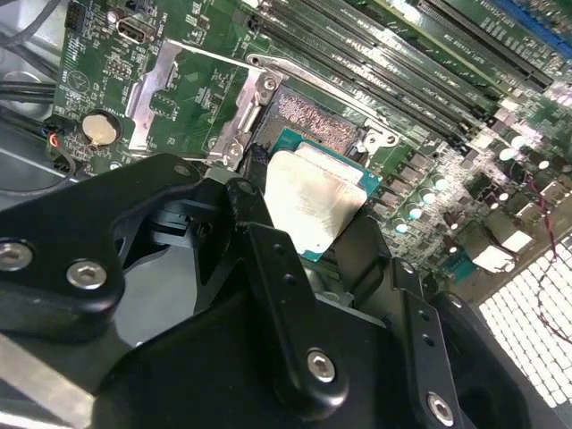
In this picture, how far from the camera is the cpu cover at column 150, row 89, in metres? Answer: 0.157 metres
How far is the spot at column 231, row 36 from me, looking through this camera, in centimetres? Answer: 18.8 centimetres
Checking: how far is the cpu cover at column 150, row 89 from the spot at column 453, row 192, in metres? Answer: 0.198 metres
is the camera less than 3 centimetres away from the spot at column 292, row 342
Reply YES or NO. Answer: NO
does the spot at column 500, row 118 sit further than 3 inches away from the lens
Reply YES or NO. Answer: YES
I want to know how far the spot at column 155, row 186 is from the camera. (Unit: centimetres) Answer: 9.0 centimetres
